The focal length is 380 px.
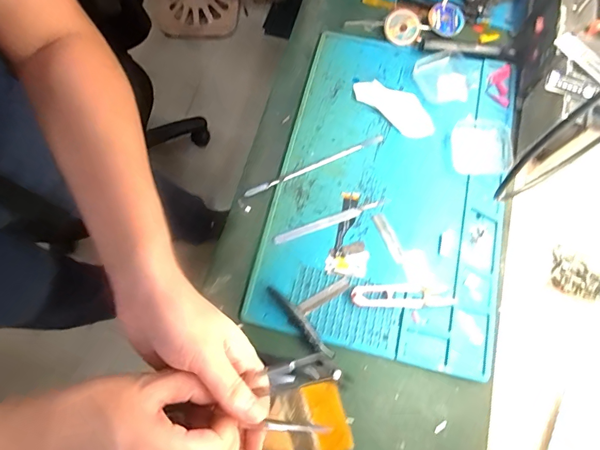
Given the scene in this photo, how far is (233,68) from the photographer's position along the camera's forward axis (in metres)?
1.442

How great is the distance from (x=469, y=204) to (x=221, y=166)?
106.5 centimetres

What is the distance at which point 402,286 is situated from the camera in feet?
1.287

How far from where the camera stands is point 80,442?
0.730 feet

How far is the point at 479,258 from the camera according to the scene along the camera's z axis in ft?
1.322

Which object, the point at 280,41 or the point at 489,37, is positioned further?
the point at 280,41

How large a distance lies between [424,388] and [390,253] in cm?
13.4

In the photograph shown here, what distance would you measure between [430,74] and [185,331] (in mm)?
418

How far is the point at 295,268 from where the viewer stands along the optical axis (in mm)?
405

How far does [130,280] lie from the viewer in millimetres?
267

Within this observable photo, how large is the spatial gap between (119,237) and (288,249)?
7.08 inches

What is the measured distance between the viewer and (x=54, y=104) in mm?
304

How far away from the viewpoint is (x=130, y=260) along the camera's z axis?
0.877 feet

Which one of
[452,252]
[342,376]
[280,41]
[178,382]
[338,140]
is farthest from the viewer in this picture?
[280,41]

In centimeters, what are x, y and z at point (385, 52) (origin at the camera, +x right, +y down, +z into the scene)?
(11.0, -22.2, 49.3)

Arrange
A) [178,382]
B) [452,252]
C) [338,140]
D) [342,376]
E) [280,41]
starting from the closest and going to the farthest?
[178,382], [342,376], [452,252], [338,140], [280,41]

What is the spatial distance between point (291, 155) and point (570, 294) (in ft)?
1.069

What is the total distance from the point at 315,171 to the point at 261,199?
7.0cm

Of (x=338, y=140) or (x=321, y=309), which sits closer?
(x=321, y=309)

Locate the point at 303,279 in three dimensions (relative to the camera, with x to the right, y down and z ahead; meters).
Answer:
(0.004, 0.058, 0.401)

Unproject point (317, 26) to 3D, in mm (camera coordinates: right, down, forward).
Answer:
(24, -264, 509)

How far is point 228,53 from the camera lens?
1448 mm

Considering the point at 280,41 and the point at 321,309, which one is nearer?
the point at 321,309
